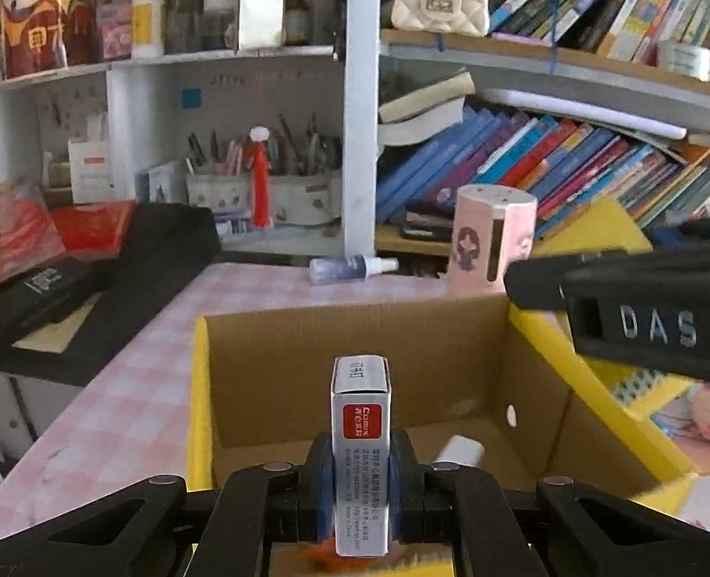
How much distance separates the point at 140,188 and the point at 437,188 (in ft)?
1.661

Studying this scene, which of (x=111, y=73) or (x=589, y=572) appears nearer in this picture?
(x=589, y=572)

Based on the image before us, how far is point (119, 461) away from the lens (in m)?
0.366

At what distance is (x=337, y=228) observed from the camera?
87.2 cm

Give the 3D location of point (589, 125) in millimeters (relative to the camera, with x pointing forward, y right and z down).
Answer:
(681, 339, -242)

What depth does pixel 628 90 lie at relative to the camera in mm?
714

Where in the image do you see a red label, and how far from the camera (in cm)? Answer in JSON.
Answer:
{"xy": [362, 421], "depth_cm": 11.3}

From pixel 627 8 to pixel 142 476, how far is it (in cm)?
81.5

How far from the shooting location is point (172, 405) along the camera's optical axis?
17.25 inches

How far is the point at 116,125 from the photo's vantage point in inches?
30.38

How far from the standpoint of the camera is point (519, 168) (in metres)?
0.721

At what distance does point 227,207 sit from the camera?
87.4 cm

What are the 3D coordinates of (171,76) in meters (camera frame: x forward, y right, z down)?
(0.905, -0.356, -0.413)

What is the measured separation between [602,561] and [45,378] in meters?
0.586

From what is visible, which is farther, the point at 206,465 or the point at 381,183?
the point at 381,183

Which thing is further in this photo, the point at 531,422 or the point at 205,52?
the point at 205,52

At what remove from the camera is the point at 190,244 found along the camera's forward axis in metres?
0.709

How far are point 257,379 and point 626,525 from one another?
1.045ft

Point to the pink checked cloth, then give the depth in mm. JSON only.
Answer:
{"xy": [121, 395], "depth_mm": 445}
